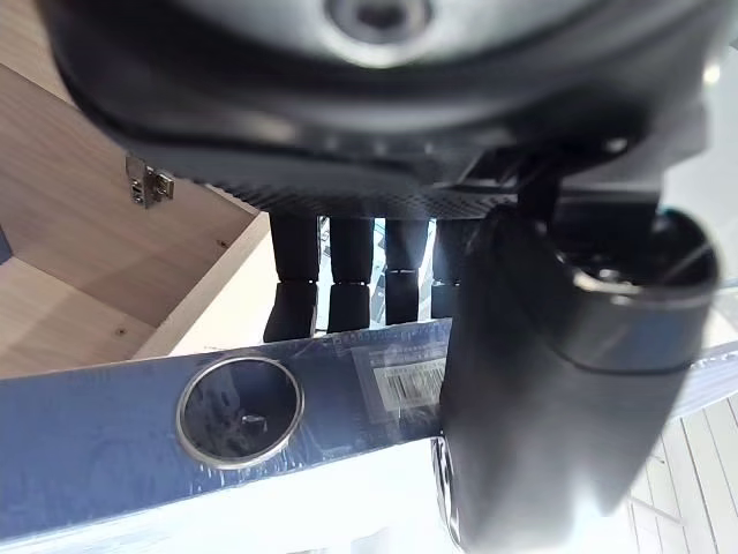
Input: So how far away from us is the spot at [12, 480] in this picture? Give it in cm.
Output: 7.0 centimeters
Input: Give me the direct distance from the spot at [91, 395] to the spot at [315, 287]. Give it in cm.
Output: 6.6 centimeters
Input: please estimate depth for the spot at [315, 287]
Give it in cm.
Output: 12.2 centimeters
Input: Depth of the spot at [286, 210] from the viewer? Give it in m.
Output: 0.081 meters
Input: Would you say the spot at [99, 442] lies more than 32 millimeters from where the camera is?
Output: yep
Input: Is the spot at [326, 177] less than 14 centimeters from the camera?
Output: yep
